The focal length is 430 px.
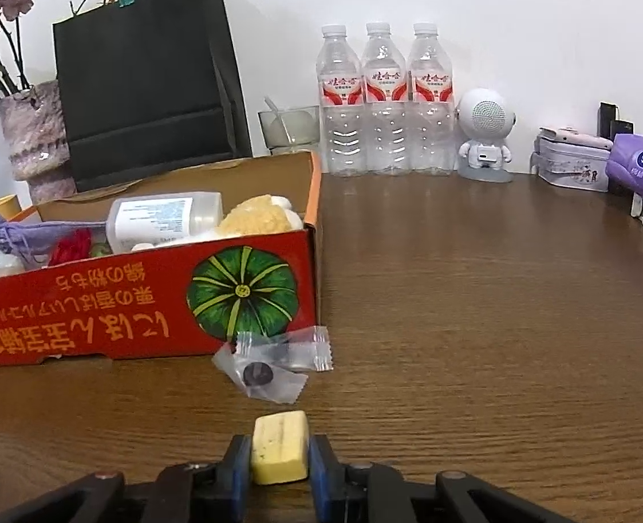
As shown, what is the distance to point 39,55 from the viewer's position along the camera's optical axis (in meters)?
0.591

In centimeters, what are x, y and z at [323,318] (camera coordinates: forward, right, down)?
(26.5, 0.1, 3.6)

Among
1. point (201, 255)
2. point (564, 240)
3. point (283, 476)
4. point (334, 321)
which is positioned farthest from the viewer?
point (564, 240)

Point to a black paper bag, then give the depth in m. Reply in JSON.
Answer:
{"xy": [146, 81], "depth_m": 0.512}

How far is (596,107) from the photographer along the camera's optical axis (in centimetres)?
56.5

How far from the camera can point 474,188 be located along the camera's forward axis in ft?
1.741

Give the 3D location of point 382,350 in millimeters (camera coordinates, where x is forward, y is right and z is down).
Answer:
(231, 34, 48)

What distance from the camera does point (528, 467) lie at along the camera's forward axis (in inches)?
5.85

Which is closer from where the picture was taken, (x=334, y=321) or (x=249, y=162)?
(x=334, y=321)

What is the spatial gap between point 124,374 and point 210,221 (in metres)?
0.120

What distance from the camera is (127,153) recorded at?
0.552 m

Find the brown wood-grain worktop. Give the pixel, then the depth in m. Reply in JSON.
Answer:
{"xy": [507, 362], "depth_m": 0.212}

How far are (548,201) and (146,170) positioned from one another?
534 millimetres

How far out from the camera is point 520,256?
1.097 ft

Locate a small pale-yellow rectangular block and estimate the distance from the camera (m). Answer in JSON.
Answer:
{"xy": [279, 447], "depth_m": 0.136}

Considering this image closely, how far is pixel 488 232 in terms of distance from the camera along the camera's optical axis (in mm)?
387

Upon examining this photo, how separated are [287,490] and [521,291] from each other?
21.9 centimetres

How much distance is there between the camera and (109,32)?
48.8cm

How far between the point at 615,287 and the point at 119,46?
2.075 feet

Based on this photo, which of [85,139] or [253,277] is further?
[85,139]
